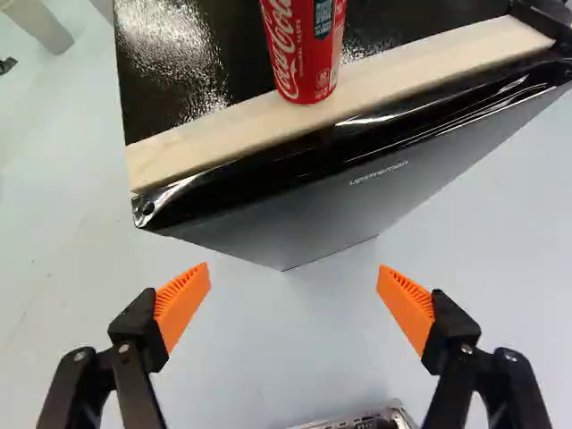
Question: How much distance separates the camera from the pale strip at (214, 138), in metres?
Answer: Estimated at 0.203 metres.

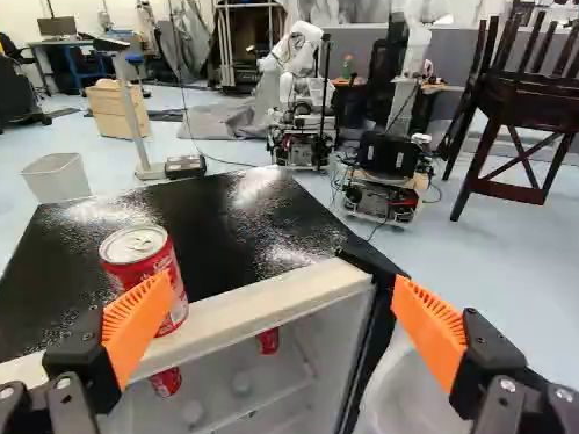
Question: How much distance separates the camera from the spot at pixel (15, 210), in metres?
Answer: Estimated at 1.921 metres.

